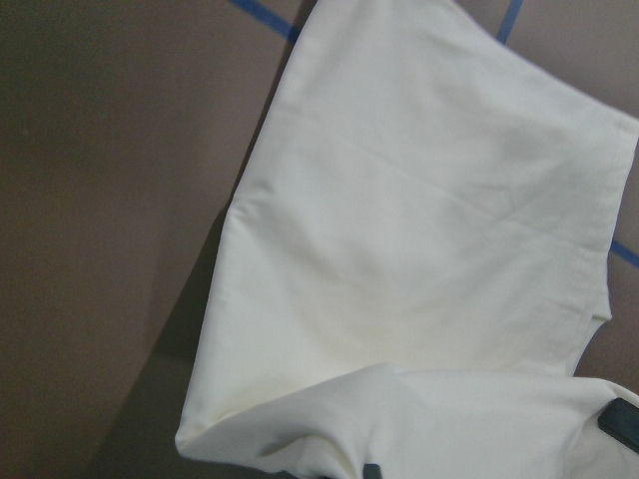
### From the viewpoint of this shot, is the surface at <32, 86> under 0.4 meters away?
Yes

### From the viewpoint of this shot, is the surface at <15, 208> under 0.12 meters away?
No

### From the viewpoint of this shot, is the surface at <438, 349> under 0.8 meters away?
Yes

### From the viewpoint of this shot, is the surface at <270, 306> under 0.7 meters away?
Yes

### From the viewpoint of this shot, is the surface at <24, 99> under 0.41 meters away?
Yes

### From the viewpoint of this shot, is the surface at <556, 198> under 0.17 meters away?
No

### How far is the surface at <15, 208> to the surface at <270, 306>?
0.160 meters

